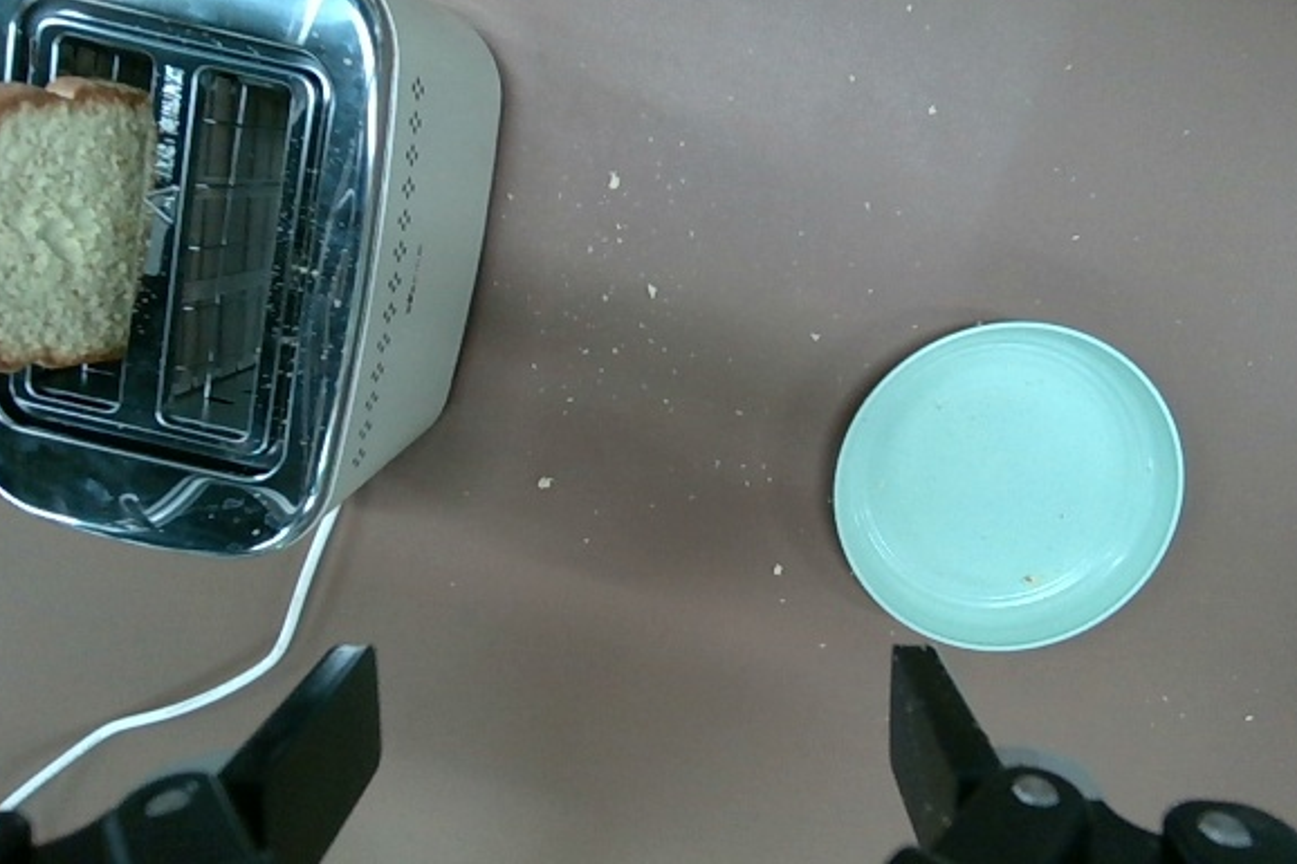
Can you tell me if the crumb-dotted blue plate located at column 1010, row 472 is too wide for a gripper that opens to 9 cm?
yep

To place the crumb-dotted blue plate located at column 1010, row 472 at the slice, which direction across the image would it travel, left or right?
left

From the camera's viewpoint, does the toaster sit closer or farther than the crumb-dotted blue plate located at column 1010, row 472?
closer

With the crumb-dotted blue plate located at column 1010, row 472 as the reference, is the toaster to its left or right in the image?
left

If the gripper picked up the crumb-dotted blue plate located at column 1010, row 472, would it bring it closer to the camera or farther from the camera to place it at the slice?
closer

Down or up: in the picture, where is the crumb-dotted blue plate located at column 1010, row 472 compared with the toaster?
down

